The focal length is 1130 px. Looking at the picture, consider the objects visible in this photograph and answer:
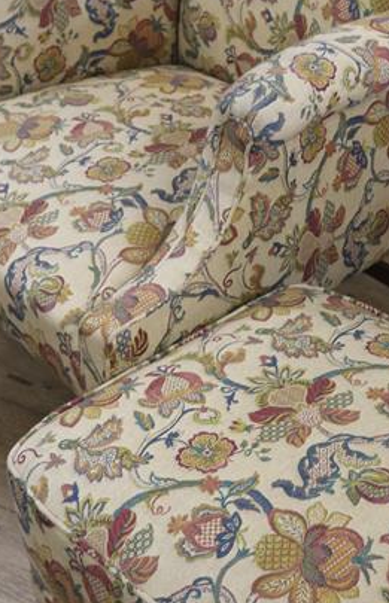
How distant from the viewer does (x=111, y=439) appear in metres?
1.04

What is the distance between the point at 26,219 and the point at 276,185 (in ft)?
1.09

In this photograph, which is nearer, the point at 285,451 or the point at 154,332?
the point at 285,451

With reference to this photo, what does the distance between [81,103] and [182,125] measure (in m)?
0.15

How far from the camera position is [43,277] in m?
1.26

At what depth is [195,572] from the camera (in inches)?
36.2

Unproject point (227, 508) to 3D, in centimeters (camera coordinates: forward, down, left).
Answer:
(96, 18, -3)

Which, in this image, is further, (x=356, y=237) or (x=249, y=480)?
(x=356, y=237)

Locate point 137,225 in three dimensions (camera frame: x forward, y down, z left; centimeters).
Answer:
(129, -9, 6)

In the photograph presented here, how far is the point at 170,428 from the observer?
3.40 feet

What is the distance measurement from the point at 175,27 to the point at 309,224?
0.56 m

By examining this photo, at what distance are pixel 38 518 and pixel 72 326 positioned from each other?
0.26m

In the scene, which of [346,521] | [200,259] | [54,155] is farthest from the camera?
[54,155]

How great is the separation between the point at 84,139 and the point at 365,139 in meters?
0.39

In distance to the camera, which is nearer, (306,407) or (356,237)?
(306,407)

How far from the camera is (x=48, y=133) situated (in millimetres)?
1454

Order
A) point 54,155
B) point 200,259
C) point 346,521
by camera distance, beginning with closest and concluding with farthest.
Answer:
point 346,521 → point 200,259 → point 54,155

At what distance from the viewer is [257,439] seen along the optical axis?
1013mm

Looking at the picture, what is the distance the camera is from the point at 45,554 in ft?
3.43

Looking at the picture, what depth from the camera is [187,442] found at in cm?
102

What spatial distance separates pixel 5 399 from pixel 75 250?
0.48 metres

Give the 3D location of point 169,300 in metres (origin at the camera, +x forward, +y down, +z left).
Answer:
(1.18, 0.00, 0.03)

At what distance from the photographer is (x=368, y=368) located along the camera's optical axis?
3.59 feet
